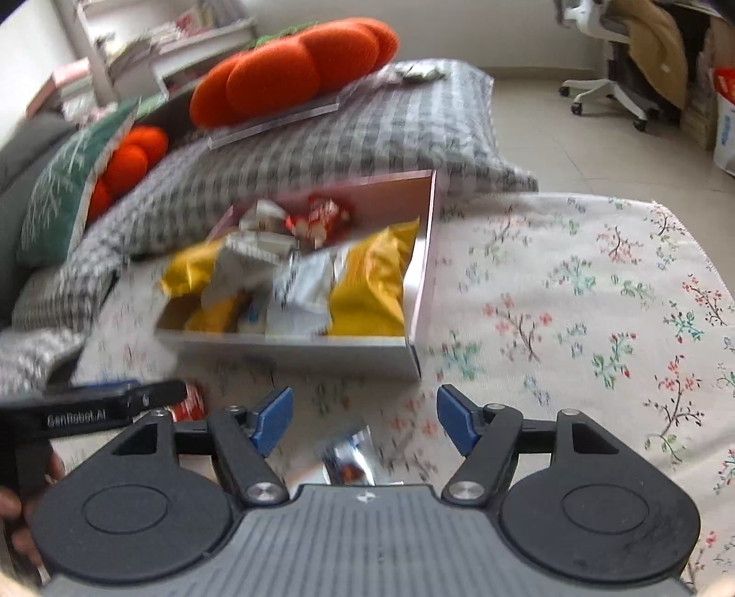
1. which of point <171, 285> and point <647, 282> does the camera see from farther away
point <171, 285>
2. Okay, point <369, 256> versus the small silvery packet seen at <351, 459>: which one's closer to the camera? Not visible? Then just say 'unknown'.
small silvery packet seen at <351, 459>
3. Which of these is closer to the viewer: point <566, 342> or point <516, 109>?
point <566, 342>
